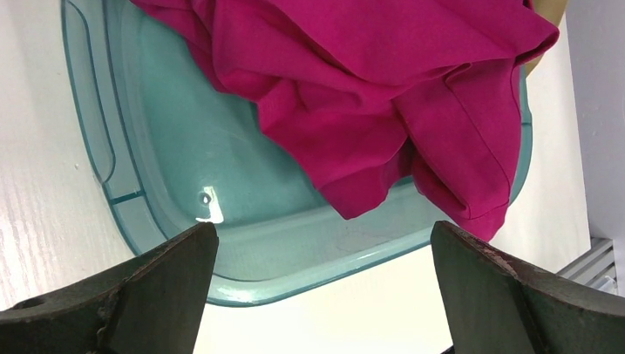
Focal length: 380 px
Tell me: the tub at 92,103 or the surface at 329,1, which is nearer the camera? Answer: tub at 92,103
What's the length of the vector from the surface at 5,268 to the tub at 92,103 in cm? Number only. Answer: 12.2
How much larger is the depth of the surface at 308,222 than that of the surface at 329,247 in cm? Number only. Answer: 5.0
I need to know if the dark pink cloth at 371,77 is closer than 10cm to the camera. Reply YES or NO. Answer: NO
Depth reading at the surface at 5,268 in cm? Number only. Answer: 22.2
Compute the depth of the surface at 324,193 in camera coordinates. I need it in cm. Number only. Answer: 30.2
